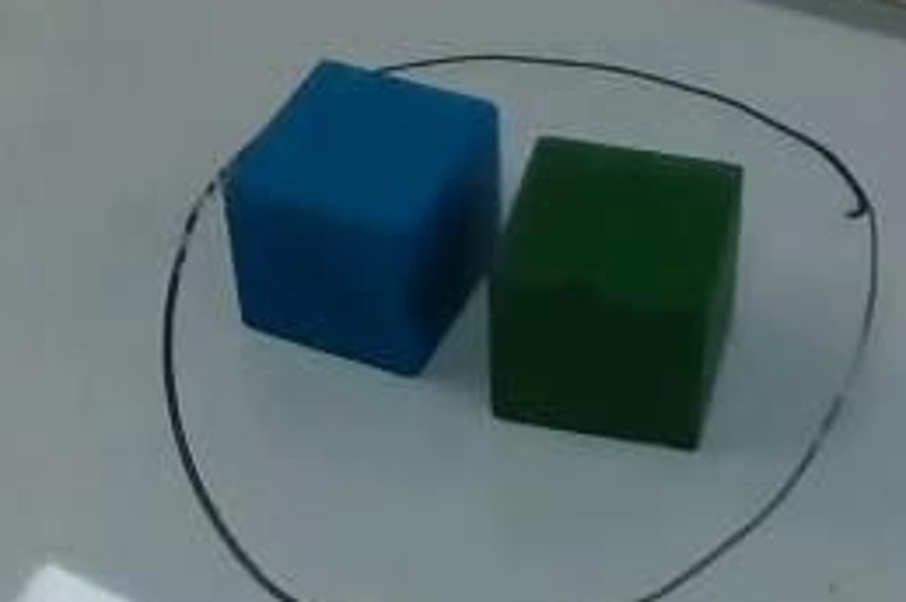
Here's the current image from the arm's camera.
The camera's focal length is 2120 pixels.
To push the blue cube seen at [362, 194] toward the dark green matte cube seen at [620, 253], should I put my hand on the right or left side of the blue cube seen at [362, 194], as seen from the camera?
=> left
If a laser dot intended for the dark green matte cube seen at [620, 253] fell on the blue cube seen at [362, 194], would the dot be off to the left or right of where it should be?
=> left
